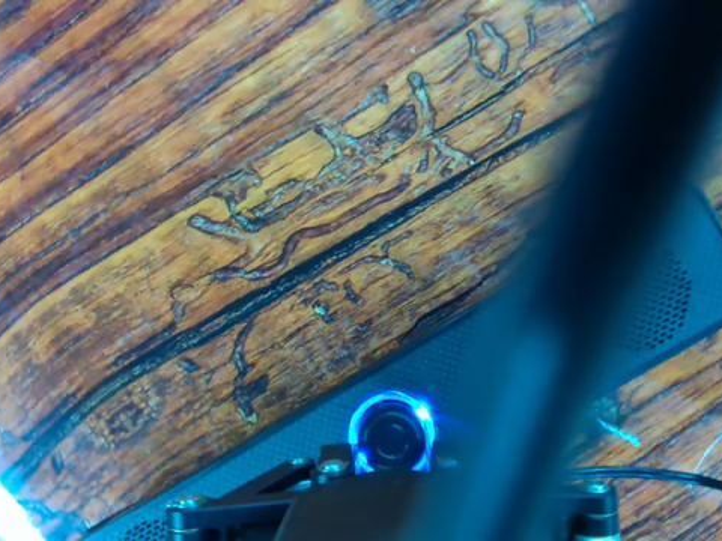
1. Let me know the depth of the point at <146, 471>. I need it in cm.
35.3
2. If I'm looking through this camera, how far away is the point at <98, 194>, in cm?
34.8
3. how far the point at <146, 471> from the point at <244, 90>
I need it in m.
0.198
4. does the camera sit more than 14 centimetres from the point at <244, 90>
yes
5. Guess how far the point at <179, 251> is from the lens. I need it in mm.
345
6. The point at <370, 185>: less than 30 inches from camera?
yes
